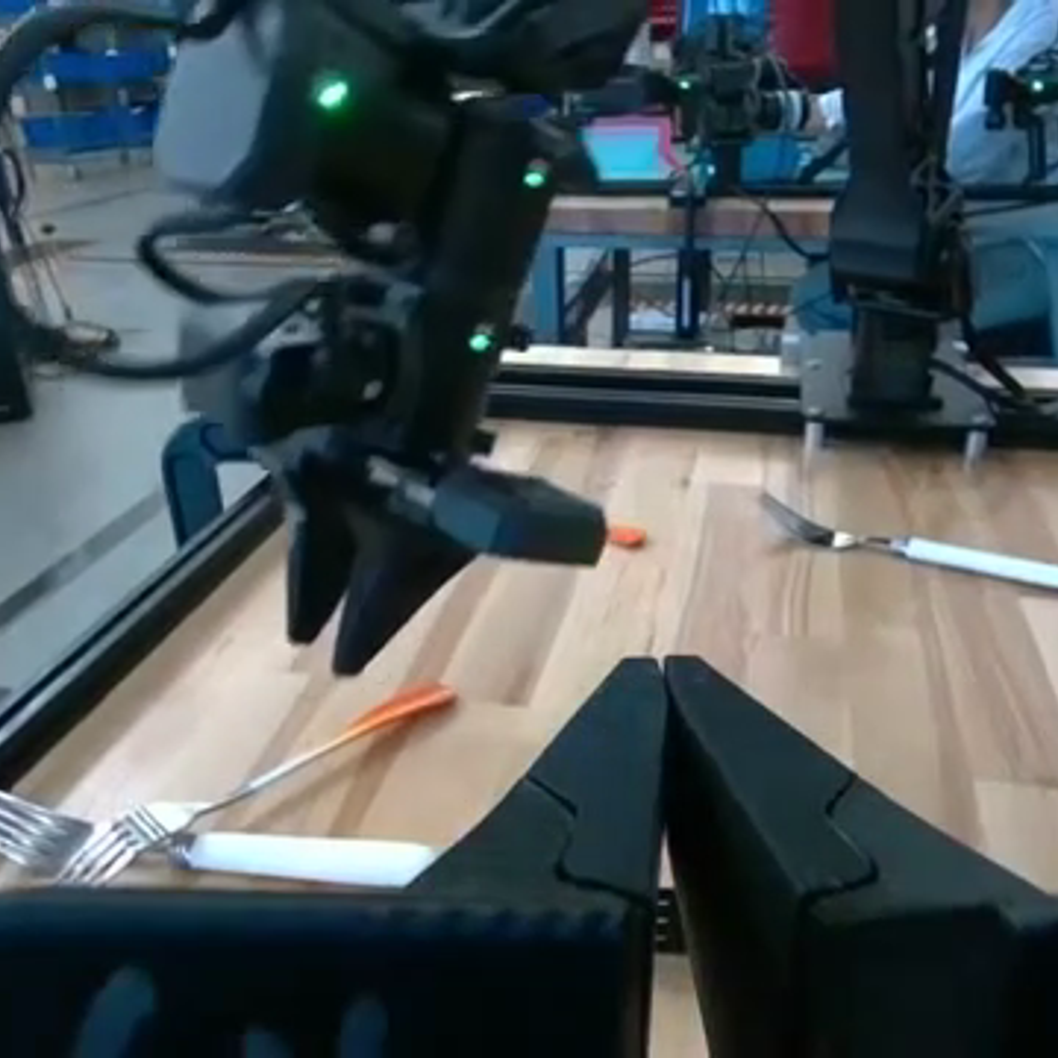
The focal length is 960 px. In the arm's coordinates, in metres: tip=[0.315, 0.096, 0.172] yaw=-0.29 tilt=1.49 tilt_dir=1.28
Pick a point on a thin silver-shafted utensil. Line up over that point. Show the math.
Thin silver-shafted utensil: at (950, 556)
Where the gripper would land: below the picture
Gap right in the picture ≈ 0.183 m
Gap up in the picture ≈ 0.369 m
Picture right, in the arm's axes = (cos(yaw), sin(yaw)) = (cos(-0.29), sin(-0.29)) = (0.958, -0.286)
Picture up, in the arm's axes = (-sin(yaw), cos(yaw)) = (0.286, 0.958)
Move = gap right * picture right + gap up * picture up = 0.183 * (0.958, -0.286) + 0.369 * (0.286, 0.958) = (0.281, 0.301) m
Goal = tip + move = (0.315, 0.096) + (0.281, 0.301) = (0.596, 0.397) m
Distance to move = sqrt(0.281^2 + 0.301^2) = 0.412 m
Already lined up (within 0.02 m)? 0.412 >= 0.02, so no
